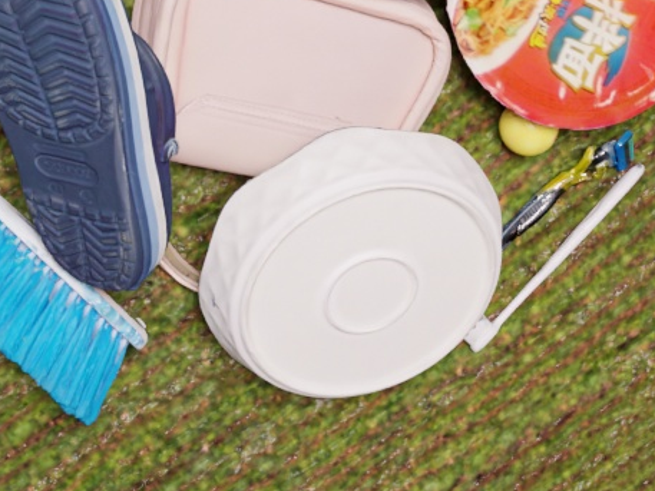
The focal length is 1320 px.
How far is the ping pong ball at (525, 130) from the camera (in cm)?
90.4
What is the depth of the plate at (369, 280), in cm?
84.7
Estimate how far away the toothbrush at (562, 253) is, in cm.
93.4
